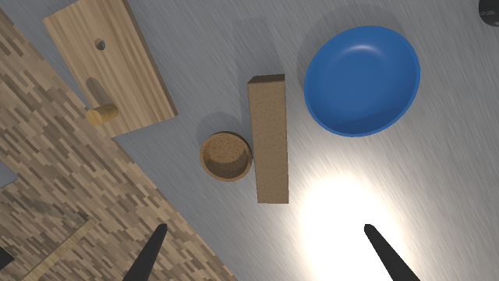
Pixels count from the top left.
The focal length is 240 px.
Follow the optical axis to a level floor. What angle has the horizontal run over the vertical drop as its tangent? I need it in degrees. 23°.
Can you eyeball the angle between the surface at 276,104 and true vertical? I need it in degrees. 90°.
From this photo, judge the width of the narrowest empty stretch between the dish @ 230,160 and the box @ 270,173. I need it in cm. 0.7 cm.
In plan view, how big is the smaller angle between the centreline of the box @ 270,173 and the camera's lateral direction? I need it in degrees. 85°.
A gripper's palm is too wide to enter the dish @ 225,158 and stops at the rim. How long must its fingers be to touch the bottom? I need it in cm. 1.3 cm.
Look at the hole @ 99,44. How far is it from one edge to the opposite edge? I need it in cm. 1.1 cm.
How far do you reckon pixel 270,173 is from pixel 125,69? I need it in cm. 17.5 cm.
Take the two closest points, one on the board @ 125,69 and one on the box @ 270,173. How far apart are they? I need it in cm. 8.5 cm.
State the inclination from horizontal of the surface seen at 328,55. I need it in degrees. 40°.
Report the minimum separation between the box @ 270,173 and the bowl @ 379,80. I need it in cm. 1.6 cm.
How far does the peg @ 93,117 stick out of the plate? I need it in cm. 2.6 cm.
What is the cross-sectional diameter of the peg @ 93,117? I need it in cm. 1.7 cm.
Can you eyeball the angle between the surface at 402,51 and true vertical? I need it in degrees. 41°.
